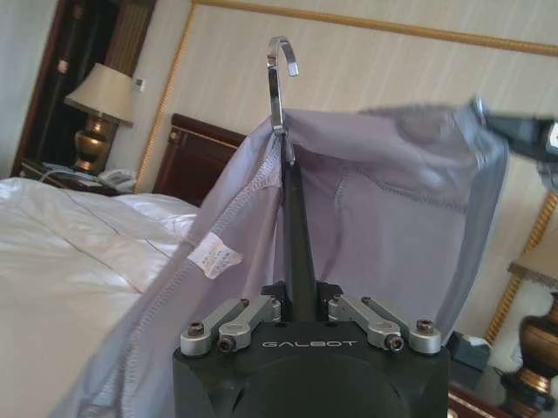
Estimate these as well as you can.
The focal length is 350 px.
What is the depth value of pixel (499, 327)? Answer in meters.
About 1.529m.
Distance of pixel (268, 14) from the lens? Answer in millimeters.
About 2117mm.
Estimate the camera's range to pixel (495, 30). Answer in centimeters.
About 161.9cm.
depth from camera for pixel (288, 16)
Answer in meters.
About 2.062m.
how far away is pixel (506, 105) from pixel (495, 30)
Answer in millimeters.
About 374mm.
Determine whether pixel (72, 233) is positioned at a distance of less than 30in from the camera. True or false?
False.
